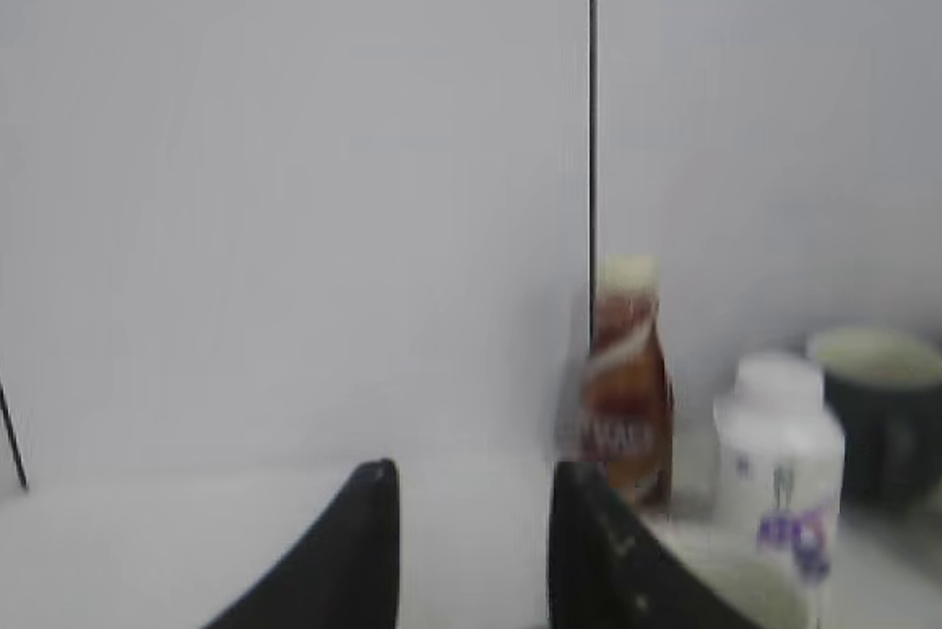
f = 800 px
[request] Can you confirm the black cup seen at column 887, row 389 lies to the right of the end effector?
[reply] yes
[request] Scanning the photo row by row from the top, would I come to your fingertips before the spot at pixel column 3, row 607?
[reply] yes
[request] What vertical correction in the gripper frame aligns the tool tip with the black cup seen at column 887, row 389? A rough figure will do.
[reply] down 13 cm
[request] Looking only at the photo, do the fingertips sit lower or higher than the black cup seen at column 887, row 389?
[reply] lower
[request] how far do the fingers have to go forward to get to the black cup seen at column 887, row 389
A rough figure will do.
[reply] 31 cm
